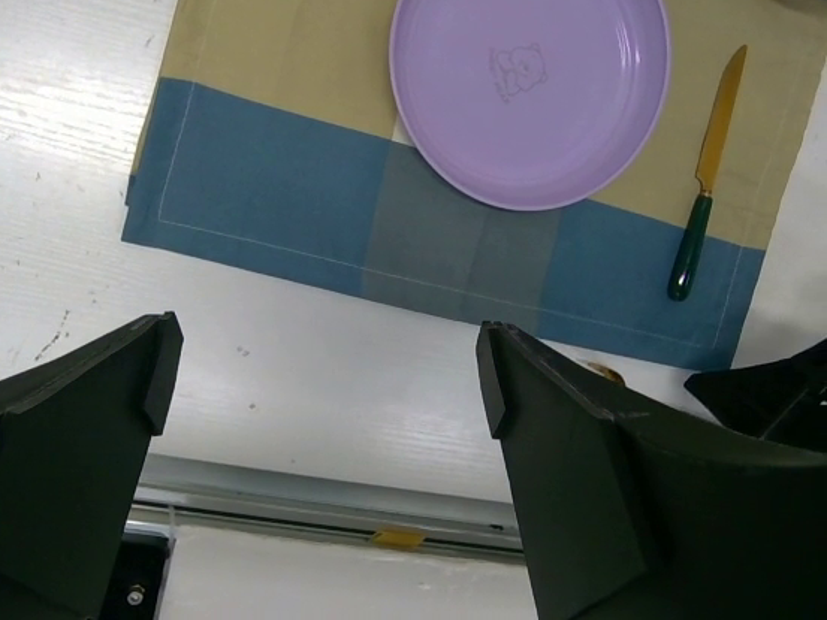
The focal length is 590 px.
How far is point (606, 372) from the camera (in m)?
0.45
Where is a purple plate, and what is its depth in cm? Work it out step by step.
Position in the image: (530, 59)
Edges: (391, 56), (669, 56)
Apparent size = 669 − 391 = 278 px
Actual size ≈ 19.6 cm
Depth = focal length × actual size ÷ apparent size = 590 × 19.6 ÷ 278 = 41.6 cm
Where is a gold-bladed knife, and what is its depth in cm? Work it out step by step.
Position in the image: (688, 253)
Edges: (677, 298), (738, 47)
Apparent size = √((738 − 677)² + (298 − 47)²) = 258 px
Actual size ≈ 19.3 cm
Depth = focal length × actual size ÷ apparent size = 590 × 19.3 ÷ 258 = 44.1 cm
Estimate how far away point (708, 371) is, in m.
0.43
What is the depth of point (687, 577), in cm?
6.5
